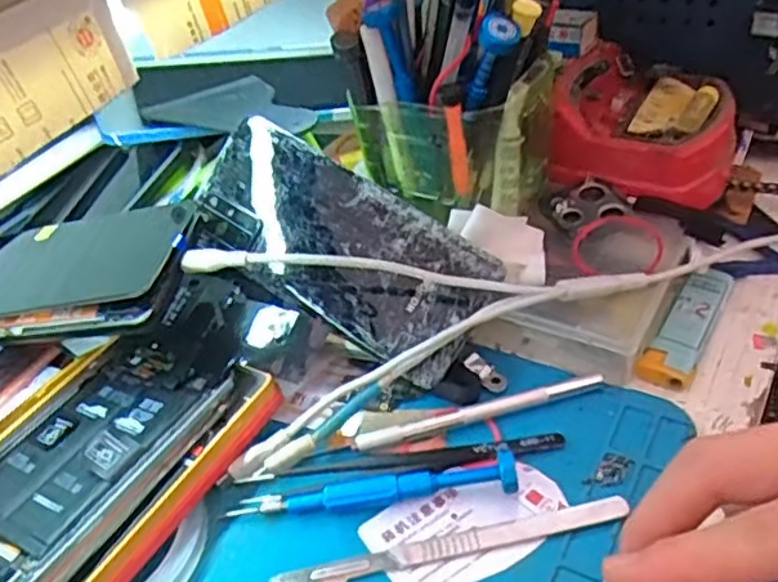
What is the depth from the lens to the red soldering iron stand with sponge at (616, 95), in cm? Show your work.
Edges: (552, 107), (736, 141)
Actual span parallel to the image plane ≈ 10.4 cm
Apparent span = √((736 - 552)² + (141 - 107)²) = 187 px
Focal length ≈ 750 px
Distance = focal length · actual span / apparent span = 750 · 10.4 / 187 = 41.7 cm
